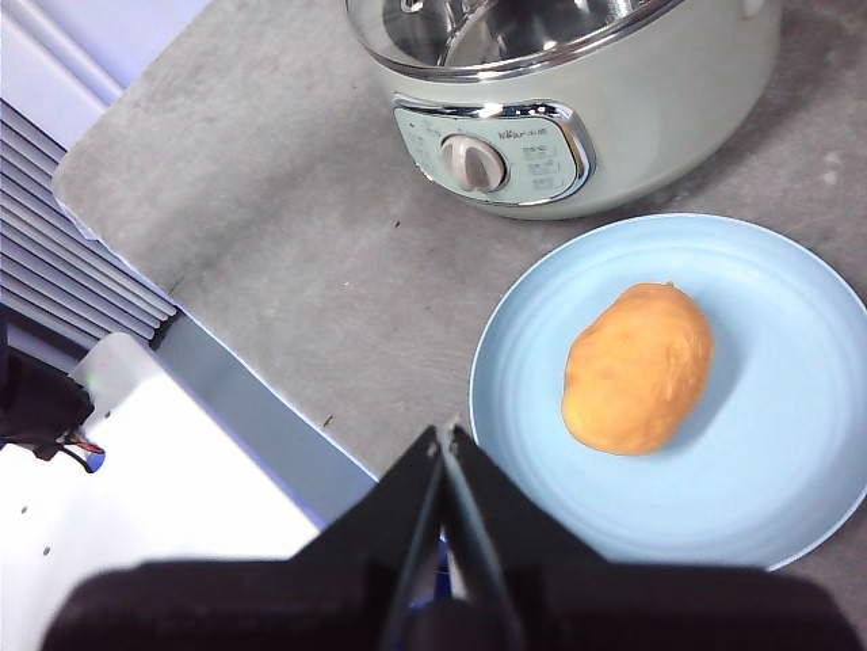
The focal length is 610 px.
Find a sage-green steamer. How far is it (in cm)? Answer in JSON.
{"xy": [664, 122], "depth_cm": 32.2}
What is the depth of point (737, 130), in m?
0.390
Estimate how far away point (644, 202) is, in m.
0.391
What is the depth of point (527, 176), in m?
0.340
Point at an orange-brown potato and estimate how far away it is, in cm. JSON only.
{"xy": [637, 366], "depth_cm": 28.2}
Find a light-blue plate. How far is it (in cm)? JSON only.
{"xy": [799, 448], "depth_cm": 29.2}
